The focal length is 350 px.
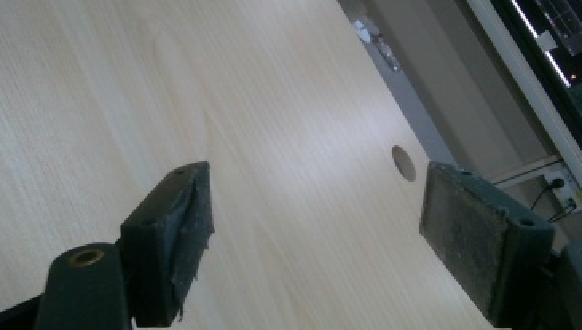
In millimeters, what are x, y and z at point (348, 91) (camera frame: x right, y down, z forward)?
(72, -93, 438)

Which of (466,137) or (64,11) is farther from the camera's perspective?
(466,137)

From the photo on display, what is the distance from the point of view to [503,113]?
1175 millimetres

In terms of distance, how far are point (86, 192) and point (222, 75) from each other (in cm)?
14.8

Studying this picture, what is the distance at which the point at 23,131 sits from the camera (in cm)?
17.0

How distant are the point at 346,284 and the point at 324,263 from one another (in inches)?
1.15

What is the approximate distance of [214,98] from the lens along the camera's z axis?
270mm

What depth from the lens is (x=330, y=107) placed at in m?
0.39

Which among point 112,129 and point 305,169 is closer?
point 112,129

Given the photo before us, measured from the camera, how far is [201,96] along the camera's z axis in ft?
0.85

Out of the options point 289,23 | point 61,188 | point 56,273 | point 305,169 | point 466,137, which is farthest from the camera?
point 466,137

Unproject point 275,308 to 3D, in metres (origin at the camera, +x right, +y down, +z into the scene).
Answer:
(-0.011, 0.095, 0.229)

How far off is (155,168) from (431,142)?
252.6cm

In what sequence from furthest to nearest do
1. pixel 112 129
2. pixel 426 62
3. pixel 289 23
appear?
pixel 426 62
pixel 289 23
pixel 112 129

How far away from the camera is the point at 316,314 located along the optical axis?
25.3 centimetres

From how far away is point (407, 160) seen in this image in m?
0.48

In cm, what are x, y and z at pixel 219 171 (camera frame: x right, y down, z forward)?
(-5.1, 0.4, 24.4)

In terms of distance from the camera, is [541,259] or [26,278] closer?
[541,259]

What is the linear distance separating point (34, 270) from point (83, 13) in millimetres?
162

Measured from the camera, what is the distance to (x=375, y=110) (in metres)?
0.47

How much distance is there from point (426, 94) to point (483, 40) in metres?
0.56

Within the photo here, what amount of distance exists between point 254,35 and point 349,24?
0.823 ft

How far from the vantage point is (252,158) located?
0.891ft
